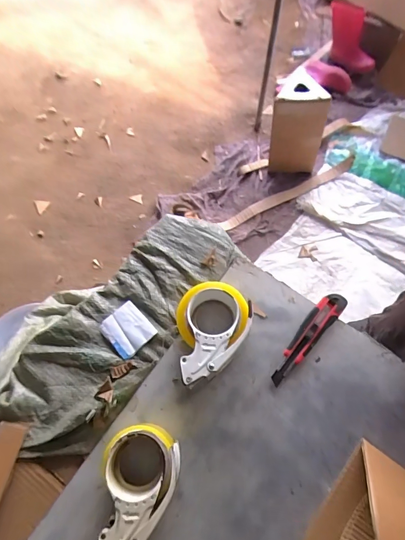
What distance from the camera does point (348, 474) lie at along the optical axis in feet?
1.698

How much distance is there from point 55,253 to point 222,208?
2.441ft

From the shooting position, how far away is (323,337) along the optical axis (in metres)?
0.572

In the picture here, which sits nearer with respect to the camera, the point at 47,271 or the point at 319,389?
the point at 319,389

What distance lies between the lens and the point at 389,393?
1.829 feet

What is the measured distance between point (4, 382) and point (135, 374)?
228 mm

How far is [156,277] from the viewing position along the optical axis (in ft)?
2.061

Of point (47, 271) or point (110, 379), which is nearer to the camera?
point (110, 379)

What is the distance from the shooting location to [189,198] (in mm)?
1589

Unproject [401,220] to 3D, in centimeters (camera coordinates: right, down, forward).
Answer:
(79.4, -19.6, 142.0)

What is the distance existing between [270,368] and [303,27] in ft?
7.842

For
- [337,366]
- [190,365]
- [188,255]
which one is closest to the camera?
[190,365]

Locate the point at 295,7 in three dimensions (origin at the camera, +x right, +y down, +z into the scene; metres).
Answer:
(0.526, -1.480, 2.011)

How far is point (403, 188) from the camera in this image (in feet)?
4.842

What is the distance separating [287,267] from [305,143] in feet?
1.765

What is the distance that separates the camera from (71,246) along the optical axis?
1.519m

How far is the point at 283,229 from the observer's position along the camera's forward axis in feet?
4.858

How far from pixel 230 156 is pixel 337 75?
24.49 inches

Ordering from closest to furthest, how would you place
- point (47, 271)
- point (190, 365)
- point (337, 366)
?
1. point (190, 365)
2. point (337, 366)
3. point (47, 271)

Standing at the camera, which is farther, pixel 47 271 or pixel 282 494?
pixel 47 271

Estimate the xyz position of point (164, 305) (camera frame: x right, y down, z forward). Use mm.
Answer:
(-65, 60, 611)

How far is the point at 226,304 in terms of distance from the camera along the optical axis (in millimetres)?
584

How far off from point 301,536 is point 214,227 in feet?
1.624
